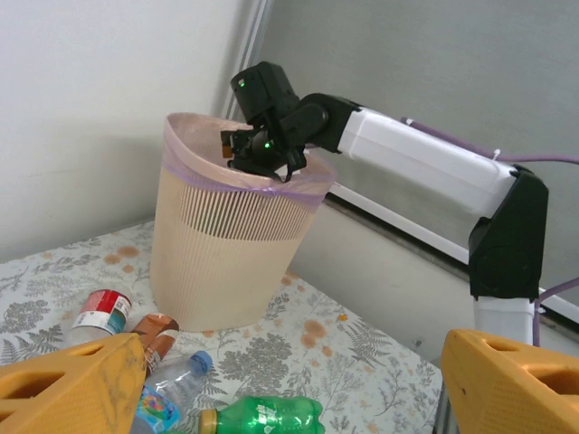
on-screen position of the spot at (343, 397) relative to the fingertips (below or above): below
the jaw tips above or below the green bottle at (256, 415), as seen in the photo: above
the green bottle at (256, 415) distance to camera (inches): 17
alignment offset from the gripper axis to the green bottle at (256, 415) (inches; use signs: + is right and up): [-2, -13]
